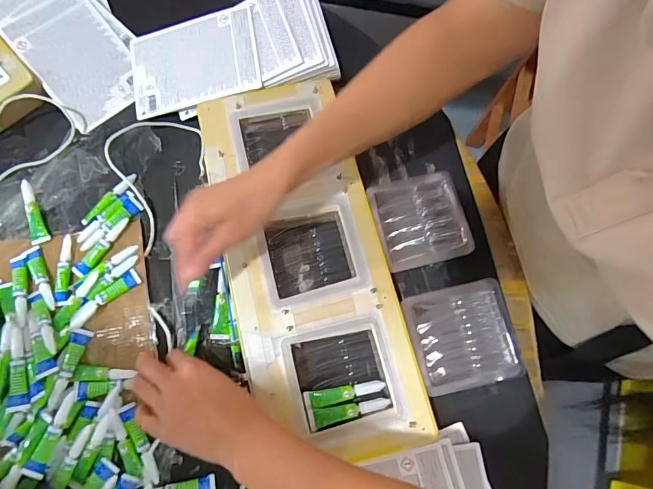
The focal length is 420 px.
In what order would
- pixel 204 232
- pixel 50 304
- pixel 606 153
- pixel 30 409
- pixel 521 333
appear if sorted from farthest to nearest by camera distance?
1. pixel 521 333
2. pixel 50 304
3. pixel 30 409
4. pixel 204 232
5. pixel 606 153

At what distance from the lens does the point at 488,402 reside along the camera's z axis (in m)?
0.460

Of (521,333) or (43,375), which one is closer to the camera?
(43,375)

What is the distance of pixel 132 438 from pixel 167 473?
0.051 meters

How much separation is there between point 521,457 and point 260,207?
369 mm

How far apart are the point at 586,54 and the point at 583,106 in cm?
3.1

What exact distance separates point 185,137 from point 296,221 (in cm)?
19.2

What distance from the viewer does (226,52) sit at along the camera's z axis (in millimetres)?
517

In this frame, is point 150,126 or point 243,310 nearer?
point 243,310

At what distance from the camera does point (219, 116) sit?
50.3 cm

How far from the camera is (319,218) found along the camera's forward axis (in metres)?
0.478

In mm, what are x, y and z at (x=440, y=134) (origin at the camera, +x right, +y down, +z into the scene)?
(143, -140, 542)

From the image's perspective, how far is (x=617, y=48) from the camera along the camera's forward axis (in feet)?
0.764

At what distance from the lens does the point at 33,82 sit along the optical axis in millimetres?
505

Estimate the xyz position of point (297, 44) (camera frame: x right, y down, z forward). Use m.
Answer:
(-0.036, -0.242, 0.508)

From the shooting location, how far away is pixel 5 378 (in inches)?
16.12

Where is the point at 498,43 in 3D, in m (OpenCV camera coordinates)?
(0.136, -0.160, 0.342)

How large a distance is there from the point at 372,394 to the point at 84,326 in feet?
1.029

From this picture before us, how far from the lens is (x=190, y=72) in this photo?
0.518 m

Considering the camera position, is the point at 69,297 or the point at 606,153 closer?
the point at 606,153

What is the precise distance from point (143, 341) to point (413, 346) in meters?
0.294

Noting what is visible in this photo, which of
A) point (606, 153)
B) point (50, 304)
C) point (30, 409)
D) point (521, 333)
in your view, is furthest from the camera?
point (521, 333)

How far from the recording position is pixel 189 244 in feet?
1.209
